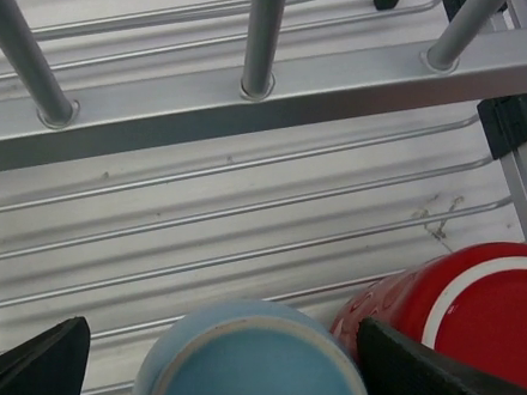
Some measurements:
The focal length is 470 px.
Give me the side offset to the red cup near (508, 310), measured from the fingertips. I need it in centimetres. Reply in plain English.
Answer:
The side-to-side move that centers the gripper on the red cup near (508, 310) is 8.9 cm right.
